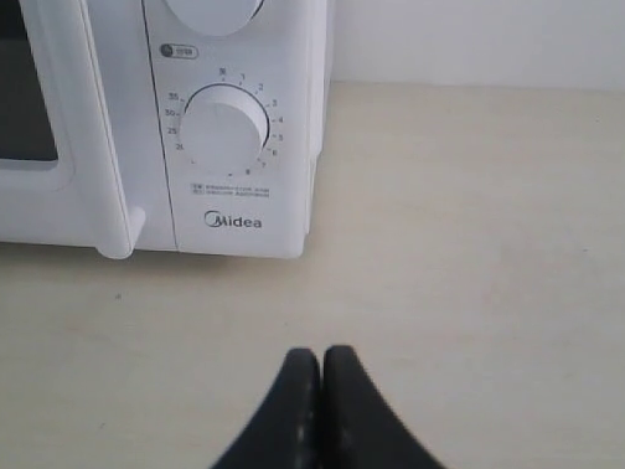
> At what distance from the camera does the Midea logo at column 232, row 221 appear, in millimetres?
Around 381 millimetres.
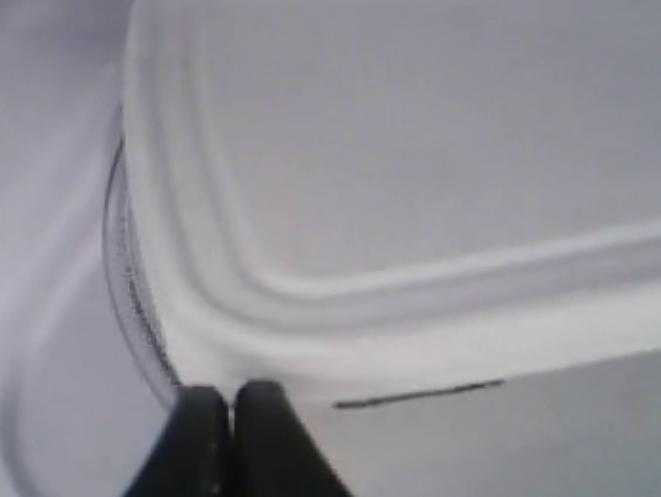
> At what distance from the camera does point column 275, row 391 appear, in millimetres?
Around 113 millimetres.
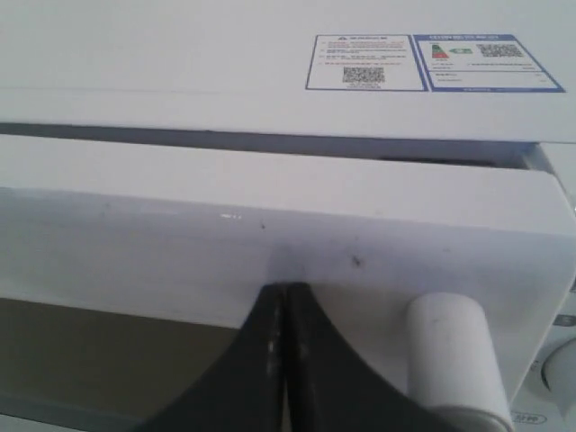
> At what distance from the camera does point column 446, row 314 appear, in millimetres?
Around 103 millimetres.
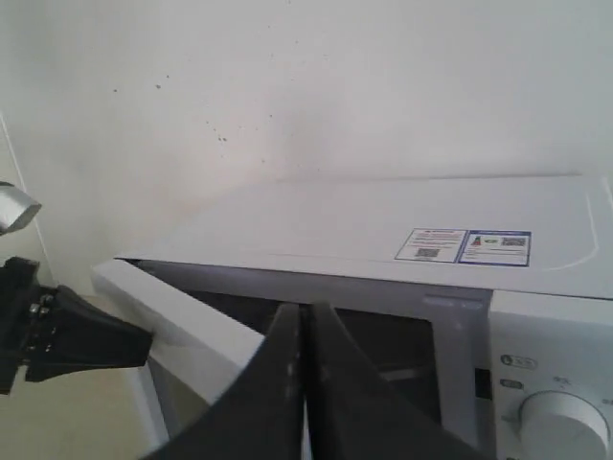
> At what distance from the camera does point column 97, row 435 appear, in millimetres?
Around 619 millimetres.
